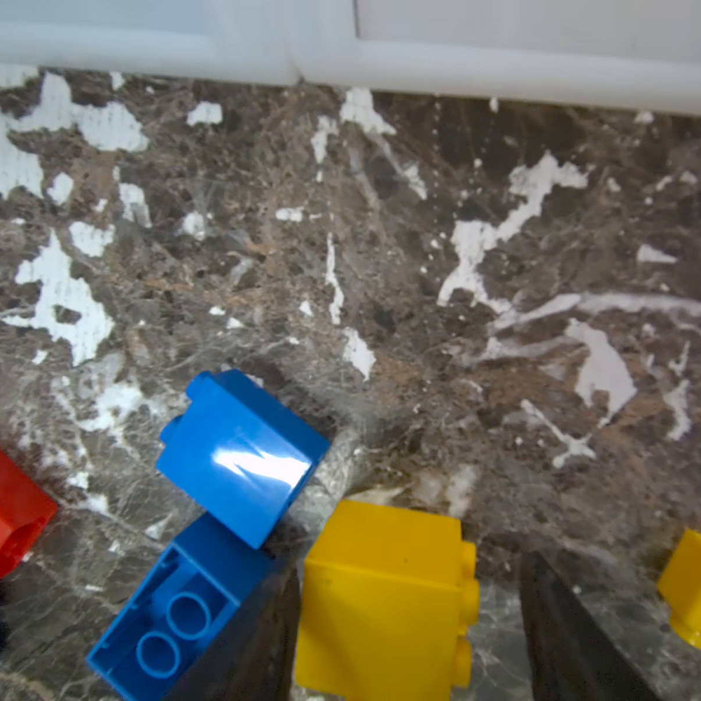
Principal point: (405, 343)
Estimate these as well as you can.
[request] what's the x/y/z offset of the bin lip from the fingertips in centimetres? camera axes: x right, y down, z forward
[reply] (3.4, -10.2, -1.9)
